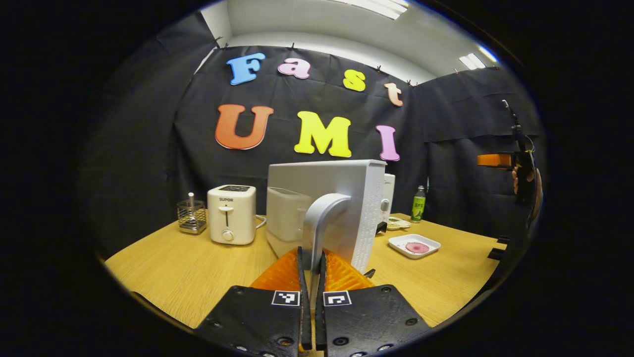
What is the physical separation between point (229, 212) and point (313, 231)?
302 mm

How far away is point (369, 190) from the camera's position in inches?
4.80

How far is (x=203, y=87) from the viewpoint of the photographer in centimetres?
61.1

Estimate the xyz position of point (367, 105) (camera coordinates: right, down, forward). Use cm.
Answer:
(36.3, -61.2, 96.3)

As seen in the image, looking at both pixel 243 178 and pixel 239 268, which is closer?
pixel 239 268

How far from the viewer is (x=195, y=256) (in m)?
0.238

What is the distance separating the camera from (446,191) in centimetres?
90.0

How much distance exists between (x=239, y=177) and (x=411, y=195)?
1.168 m

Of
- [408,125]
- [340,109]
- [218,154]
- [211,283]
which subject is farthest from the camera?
[408,125]

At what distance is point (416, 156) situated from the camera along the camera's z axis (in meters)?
1.057

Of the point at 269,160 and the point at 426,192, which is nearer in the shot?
the point at 269,160

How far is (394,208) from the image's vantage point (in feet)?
3.345

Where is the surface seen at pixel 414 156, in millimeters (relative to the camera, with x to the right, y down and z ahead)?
(772, -222, 1053)

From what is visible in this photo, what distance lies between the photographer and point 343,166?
14.2 cm

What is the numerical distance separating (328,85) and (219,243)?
1.128 m

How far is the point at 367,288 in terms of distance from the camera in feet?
0.209

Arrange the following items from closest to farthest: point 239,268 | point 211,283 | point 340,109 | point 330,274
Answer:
point 330,274 < point 211,283 < point 239,268 < point 340,109

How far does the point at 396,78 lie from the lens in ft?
3.455

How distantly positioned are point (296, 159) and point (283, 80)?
603 millimetres

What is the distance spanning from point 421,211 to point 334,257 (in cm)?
72.2

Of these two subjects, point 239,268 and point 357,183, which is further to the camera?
point 239,268

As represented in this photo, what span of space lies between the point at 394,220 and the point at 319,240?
0.696 metres

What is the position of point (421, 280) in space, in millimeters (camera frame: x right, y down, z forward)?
(216, 231, 208)
